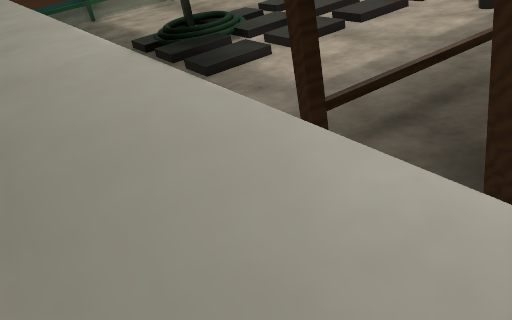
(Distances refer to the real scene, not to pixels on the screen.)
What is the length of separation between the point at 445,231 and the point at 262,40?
323.2 cm

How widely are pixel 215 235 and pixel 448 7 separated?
3459 mm

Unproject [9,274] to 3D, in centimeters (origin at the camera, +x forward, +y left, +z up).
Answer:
(22.1, 11.3, -5.2)

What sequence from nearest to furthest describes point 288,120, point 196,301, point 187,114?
point 196,301 → point 288,120 → point 187,114

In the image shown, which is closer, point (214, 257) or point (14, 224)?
point (214, 257)

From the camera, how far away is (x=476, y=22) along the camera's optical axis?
282.5 centimetres

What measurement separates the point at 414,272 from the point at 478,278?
22 mm

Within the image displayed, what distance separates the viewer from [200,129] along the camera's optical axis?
0.333 meters

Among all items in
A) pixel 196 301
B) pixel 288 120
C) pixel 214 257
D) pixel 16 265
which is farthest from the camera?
pixel 288 120

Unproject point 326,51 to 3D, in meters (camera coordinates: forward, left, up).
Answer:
(2.826, -0.413, 0.636)

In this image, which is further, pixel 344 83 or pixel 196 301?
pixel 344 83

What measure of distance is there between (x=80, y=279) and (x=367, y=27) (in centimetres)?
317.7

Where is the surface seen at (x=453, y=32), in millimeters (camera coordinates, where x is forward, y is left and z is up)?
(2730, -1118, 722)

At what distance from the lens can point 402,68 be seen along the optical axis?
1.892 metres

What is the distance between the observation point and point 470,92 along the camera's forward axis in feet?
6.469

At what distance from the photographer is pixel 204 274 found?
198mm

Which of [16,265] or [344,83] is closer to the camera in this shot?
[16,265]

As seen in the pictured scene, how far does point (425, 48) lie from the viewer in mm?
2565

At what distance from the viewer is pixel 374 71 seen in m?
2.386

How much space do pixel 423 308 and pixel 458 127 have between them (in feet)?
5.599

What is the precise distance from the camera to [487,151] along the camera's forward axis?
44.05 inches

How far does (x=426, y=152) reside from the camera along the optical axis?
160.9cm
